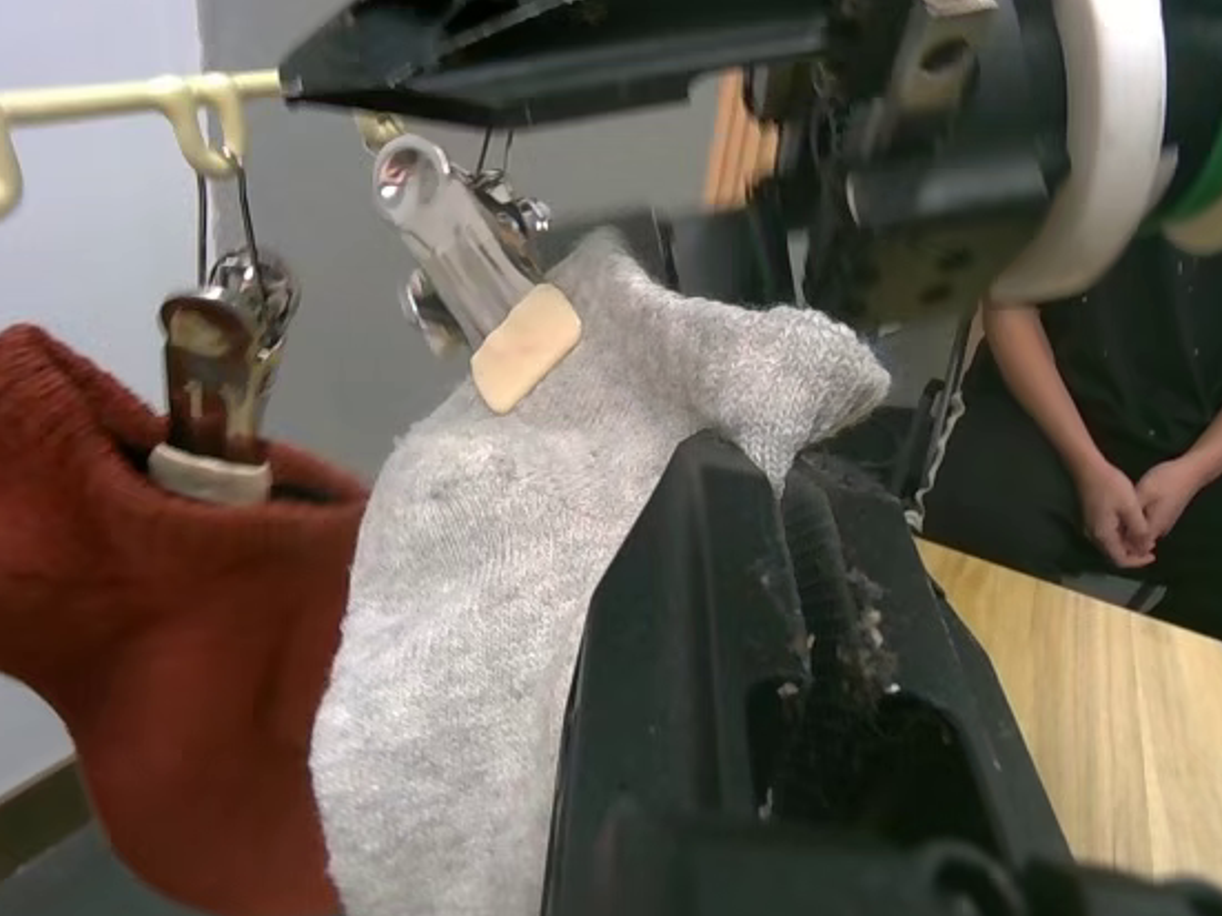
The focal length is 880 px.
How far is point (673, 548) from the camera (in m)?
0.073
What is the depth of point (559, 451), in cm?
11.8
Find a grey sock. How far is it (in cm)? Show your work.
Position in the image: (551, 615)
Edges: (339, 892), (714, 303)
Span in pixels = √((714 - 339)² + (892 - 303)²) = 698 px
Real span ≈ 7.8 cm
Distance from the camera = focal length × real span / span in pixels = 880 × 7.8 / 698 = 9.8 cm
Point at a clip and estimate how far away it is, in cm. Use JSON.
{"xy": [460, 262], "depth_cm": 14.6}
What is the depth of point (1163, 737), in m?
0.422
